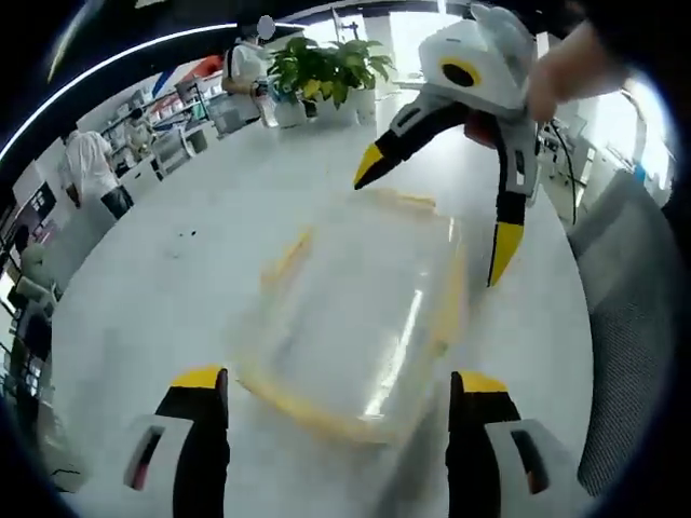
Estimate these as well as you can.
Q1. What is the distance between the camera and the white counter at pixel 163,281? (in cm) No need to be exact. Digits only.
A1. 27

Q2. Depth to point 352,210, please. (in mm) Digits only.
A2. 308

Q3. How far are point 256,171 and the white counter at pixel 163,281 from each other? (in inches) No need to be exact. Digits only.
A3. 13

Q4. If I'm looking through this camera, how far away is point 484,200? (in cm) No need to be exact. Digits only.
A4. 30

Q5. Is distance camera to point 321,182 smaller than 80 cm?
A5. yep

